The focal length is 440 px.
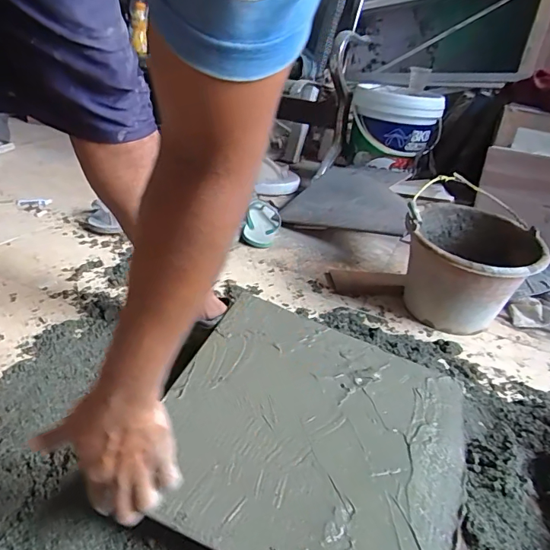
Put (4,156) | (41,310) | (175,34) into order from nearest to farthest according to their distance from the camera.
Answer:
(175,34), (41,310), (4,156)

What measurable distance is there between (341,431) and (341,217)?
0.777 m

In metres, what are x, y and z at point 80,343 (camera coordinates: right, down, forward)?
(-0.328, 0.117, 0.735)

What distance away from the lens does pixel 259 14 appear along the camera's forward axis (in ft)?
0.720

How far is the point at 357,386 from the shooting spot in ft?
2.136

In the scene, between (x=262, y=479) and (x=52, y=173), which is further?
(x=52, y=173)

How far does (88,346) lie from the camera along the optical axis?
2.410 feet

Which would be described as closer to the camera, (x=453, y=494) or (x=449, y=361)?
(x=453, y=494)

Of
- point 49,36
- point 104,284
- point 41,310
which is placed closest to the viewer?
point 49,36

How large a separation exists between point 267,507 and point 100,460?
0.191 m

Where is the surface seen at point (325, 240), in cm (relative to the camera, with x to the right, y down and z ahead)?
(14.5, -9.9, 126.2)

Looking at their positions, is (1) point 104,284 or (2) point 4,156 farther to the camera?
(2) point 4,156

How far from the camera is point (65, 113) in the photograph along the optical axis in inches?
20.95

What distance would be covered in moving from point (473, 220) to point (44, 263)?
963 mm

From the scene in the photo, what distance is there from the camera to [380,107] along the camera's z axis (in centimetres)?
158.6

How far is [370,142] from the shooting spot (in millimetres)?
1527

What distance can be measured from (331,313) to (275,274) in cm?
18.7

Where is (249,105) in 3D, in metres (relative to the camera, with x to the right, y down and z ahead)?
(-0.015, -0.104, 0.272)

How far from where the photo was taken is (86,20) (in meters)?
0.470

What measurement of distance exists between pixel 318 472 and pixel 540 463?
0.334 metres

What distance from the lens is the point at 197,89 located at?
269 millimetres

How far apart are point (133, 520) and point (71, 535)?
0.116 meters

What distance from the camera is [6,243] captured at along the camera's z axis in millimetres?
1025
